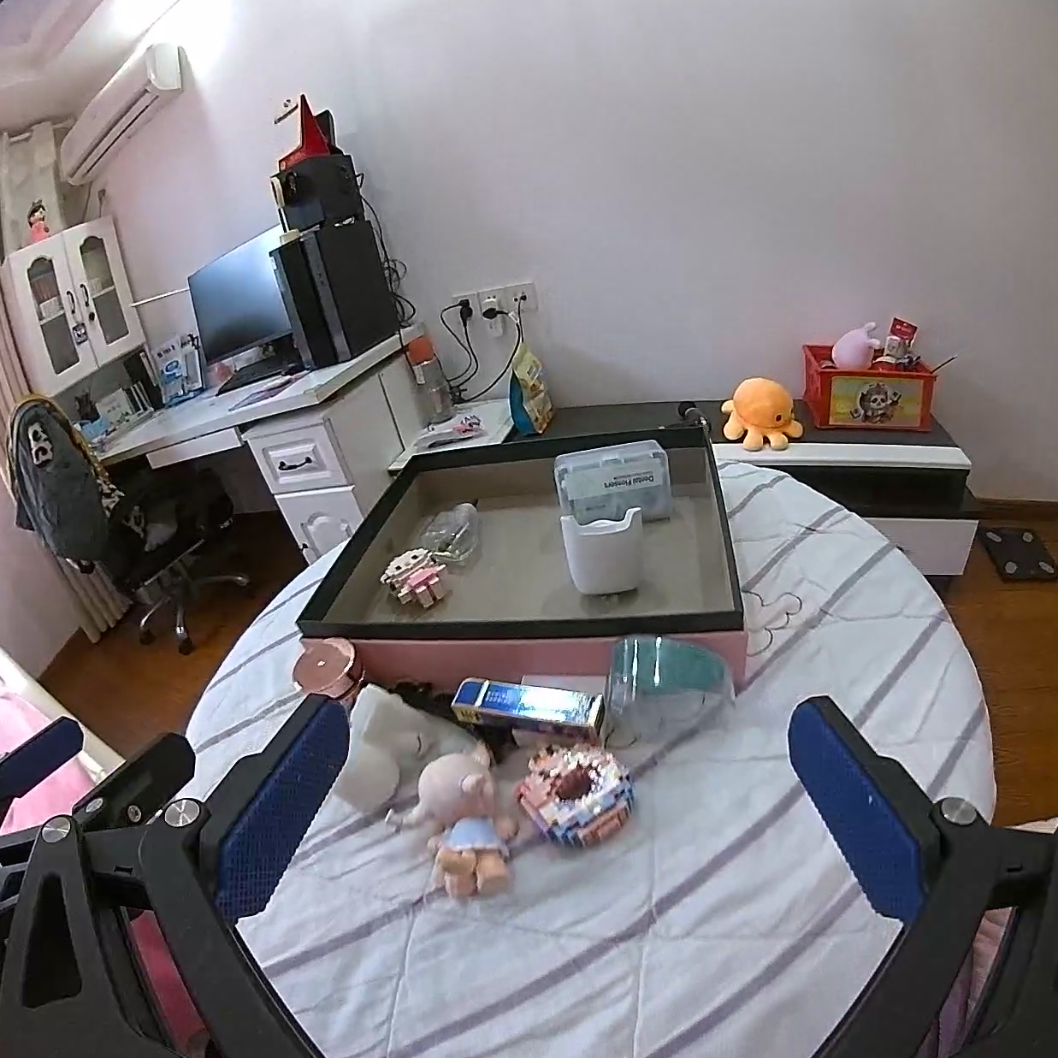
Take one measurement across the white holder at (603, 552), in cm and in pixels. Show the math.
Real size ~ 5.1 cm
Edge pixels: (566, 557), (642, 549)
Size in the image = sqrt((642 - 566)**2 + (557 - 549)**2) = 76 px
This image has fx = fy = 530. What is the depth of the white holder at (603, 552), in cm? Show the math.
Distance from the camera = focal length * real size / size in the image = 530 * 5.1 / 76 = 35.6 cm
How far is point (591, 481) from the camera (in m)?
0.409
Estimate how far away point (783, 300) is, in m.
1.205
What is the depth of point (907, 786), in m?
0.069
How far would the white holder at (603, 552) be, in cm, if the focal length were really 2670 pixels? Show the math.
Distance from the camera = focal length * real size / size in the image = 2670 * 5.1 / 76 = 179.2 cm
